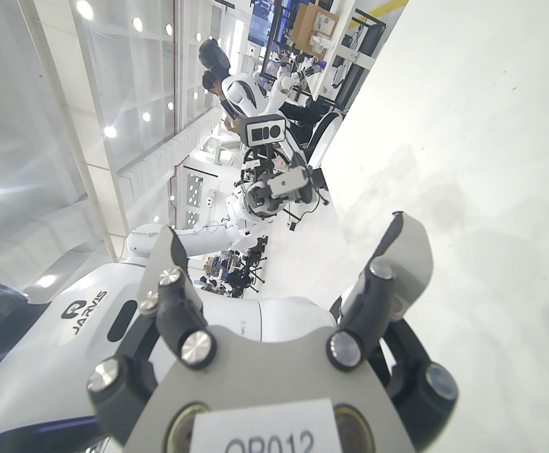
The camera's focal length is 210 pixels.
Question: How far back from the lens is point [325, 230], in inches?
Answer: Estimated at 80 inches.

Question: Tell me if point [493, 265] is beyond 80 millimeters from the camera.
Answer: yes

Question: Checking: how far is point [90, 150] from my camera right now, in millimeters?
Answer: The camera is 3246 millimeters from point [90, 150].

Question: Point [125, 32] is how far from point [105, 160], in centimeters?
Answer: Looks like 228 centimeters.

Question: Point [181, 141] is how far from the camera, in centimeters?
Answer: The depth is 506 centimeters.

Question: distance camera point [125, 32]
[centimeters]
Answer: It's about 334 centimeters away.

